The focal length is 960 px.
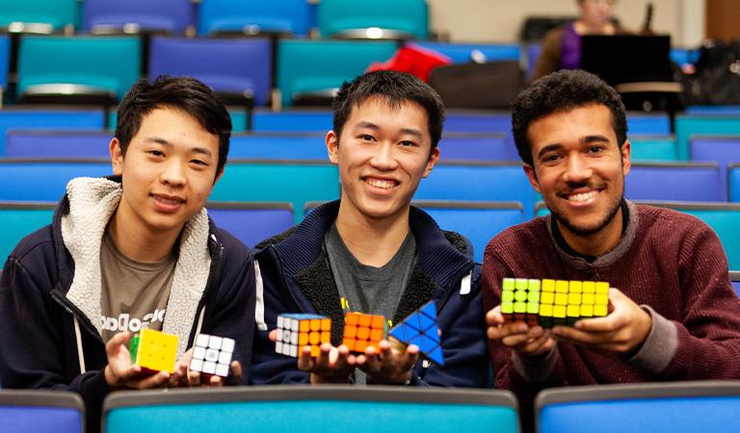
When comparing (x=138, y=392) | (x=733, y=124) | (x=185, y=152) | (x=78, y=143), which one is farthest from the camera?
(x=733, y=124)

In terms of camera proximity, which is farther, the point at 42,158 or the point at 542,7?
the point at 542,7

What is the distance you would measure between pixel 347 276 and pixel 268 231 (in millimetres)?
419

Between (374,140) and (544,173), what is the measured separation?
0.34 metres

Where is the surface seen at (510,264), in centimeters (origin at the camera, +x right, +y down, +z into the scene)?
(24, 8, 164)

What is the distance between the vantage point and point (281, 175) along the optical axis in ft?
8.12

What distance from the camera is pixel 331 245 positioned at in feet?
5.90

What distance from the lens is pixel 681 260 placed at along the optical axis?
1.61 meters

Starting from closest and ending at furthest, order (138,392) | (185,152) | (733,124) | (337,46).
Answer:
(138,392)
(185,152)
(733,124)
(337,46)

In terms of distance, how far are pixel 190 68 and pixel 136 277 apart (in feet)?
9.06

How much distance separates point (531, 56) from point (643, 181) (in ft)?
8.00

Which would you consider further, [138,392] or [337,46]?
[337,46]

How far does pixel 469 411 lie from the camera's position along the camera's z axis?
1.07 metres

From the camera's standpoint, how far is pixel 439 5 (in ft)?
21.6

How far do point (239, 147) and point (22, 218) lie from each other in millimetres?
955

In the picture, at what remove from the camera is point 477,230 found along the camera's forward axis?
2123 mm

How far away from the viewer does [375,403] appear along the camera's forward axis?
1.07 metres

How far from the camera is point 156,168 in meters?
1.59

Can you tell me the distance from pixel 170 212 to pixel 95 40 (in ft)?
9.53

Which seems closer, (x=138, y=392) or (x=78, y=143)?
(x=138, y=392)

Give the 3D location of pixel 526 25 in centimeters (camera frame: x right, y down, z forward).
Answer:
(104, -127, 633)

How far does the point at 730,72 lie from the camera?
14.3ft

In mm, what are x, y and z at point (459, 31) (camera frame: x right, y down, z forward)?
(613, -1276, 6578)
